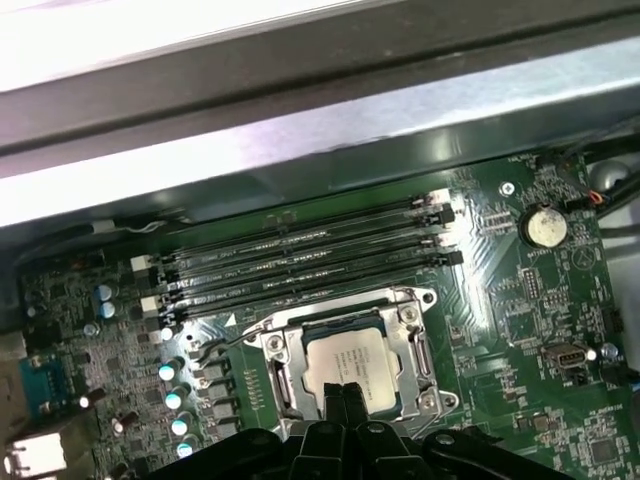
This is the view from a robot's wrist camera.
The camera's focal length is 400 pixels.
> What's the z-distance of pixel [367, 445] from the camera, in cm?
10.3 centimetres.
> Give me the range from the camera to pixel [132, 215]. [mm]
173 millimetres.
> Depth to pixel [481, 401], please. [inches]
8.1 inches.
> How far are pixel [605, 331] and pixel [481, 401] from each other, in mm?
75 millimetres.
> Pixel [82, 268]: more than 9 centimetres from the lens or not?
Yes.
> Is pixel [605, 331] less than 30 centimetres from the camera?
Yes.
